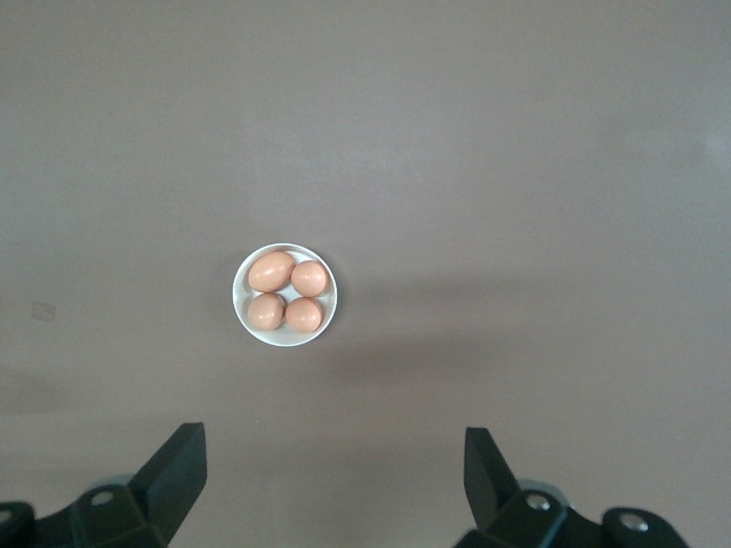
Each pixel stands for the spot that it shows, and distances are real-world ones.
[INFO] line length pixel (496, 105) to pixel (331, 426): 44.9 centimeters
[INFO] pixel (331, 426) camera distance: 57.6 centimeters
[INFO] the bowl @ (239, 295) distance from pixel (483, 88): 37.6 centimeters
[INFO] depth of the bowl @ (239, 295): 51.7 centimeters
